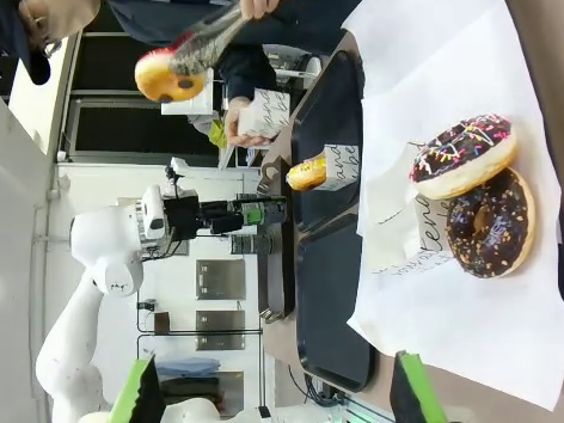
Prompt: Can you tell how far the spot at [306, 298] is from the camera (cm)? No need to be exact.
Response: 84 cm

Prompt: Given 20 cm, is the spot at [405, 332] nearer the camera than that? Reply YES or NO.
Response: NO

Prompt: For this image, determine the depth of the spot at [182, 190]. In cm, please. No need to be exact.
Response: 75 cm

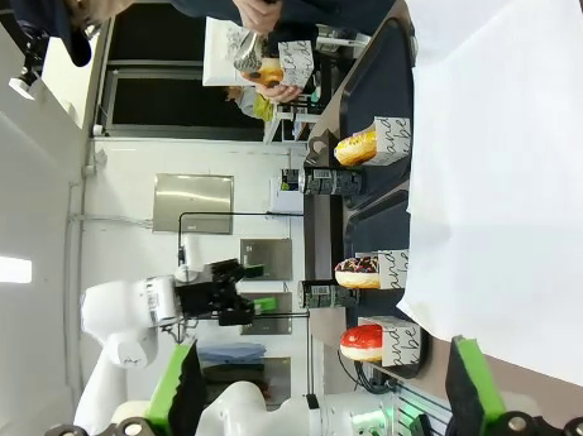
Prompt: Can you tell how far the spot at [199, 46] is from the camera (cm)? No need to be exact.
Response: 449 cm

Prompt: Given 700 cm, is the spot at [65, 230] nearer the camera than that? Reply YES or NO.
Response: YES

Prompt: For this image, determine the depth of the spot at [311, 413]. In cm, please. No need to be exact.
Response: 101 cm

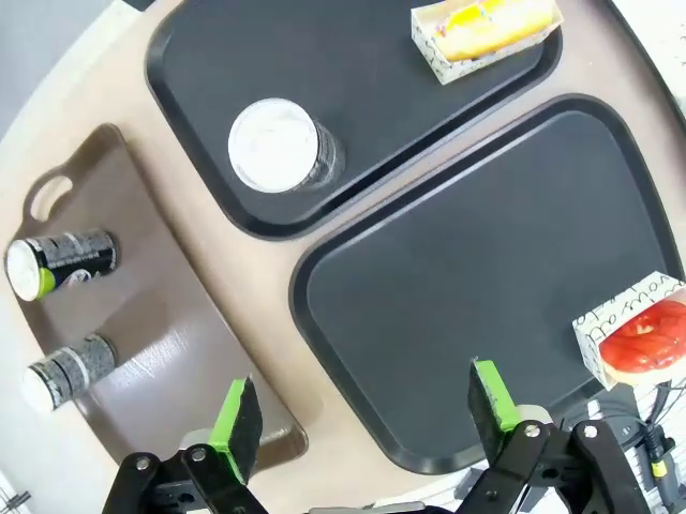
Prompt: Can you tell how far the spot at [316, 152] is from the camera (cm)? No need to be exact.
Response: 20 cm

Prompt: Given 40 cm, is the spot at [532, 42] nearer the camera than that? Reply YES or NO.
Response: YES

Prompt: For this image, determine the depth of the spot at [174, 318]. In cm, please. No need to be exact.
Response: 37 cm

